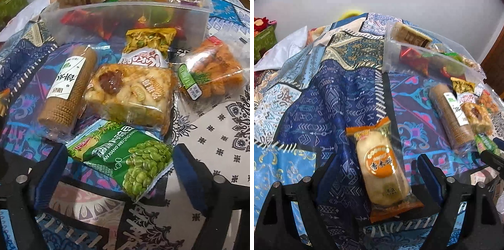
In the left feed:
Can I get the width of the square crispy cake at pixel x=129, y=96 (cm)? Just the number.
7.5
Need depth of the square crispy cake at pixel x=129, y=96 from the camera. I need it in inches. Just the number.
5.0
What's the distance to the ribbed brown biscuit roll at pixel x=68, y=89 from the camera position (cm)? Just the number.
14.7
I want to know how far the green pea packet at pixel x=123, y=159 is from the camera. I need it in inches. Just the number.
4.4
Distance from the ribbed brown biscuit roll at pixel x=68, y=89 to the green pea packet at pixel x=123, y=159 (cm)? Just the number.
8.2
